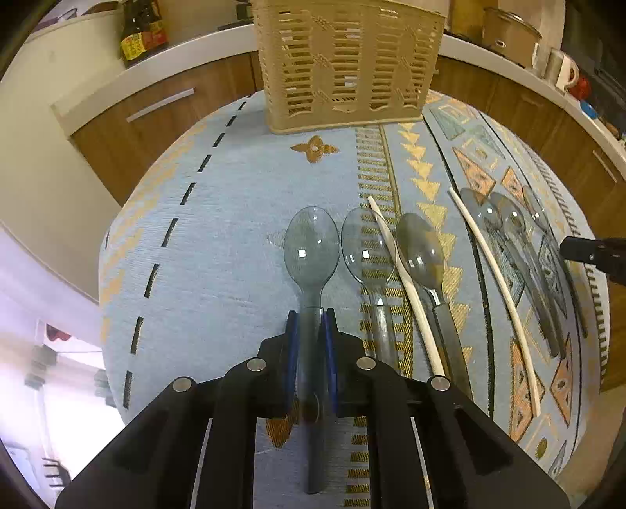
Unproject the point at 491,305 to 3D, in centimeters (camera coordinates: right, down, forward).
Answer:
(12.3, 3.1, 13.0)

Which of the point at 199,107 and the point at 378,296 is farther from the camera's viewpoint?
the point at 199,107

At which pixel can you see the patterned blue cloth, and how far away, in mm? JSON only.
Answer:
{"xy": [219, 219], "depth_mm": 168}

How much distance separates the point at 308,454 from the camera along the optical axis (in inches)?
3.77

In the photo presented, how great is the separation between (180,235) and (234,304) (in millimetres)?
75

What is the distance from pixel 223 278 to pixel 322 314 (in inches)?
2.64

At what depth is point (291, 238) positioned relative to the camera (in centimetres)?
15.1

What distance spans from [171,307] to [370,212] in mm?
152

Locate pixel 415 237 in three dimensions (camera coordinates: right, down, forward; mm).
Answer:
(63, -14, 139)

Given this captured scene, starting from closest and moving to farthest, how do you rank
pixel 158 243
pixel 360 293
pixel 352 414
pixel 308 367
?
pixel 352 414
pixel 308 367
pixel 360 293
pixel 158 243

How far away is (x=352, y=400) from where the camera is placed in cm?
6.5

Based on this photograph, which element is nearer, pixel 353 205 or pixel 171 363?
pixel 171 363

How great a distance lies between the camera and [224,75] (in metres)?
0.294

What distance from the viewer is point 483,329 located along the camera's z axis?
4.84 inches

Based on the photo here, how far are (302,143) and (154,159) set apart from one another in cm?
37.9

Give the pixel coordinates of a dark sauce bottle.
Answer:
[143, 33]

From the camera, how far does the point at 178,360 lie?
0.120 metres

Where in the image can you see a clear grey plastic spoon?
(310,246)

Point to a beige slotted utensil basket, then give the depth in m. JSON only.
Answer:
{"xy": [348, 66], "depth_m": 0.165}

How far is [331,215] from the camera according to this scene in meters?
0.166

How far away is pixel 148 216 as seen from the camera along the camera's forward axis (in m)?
0.174
